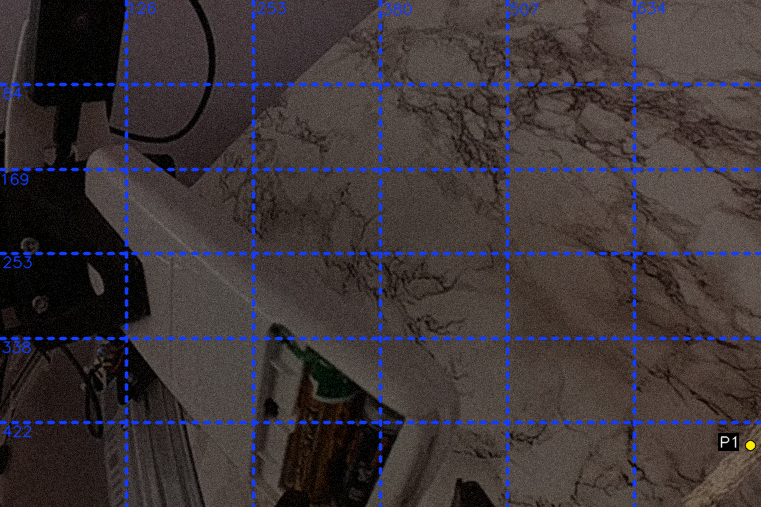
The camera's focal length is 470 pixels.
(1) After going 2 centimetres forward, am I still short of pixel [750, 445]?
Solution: Yes.
